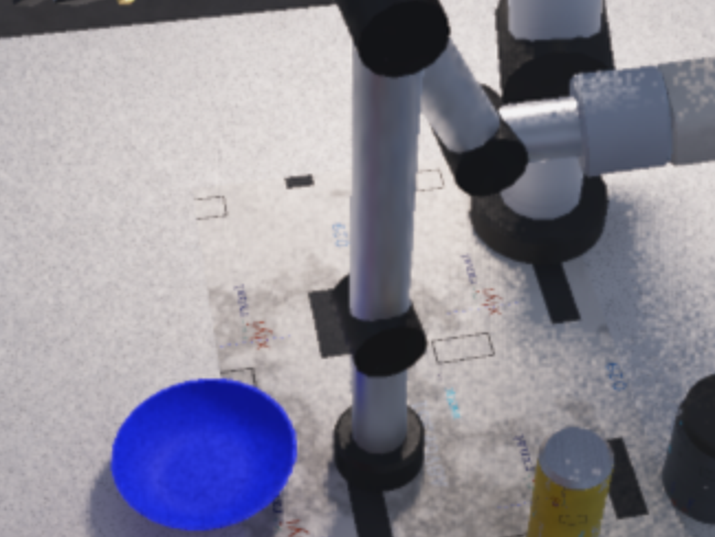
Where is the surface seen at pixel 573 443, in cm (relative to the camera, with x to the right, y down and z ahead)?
(15.0, 12.2, 103.7)

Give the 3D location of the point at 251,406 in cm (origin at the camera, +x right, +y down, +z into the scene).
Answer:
(-8.3, 10.9, 120.2)

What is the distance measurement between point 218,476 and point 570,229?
0.373m

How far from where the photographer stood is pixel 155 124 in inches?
56.94

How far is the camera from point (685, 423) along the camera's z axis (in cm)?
109.6

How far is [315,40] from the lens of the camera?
5.004 ft

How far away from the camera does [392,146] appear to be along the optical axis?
0.910m

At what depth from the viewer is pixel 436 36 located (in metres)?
0.843

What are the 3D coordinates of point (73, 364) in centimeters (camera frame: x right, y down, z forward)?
(-23.0, 7.8, 125.9)

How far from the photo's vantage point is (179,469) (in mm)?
1184

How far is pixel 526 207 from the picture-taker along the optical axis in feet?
4.291

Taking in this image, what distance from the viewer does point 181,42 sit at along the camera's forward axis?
1.523m

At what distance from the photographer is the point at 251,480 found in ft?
3.859
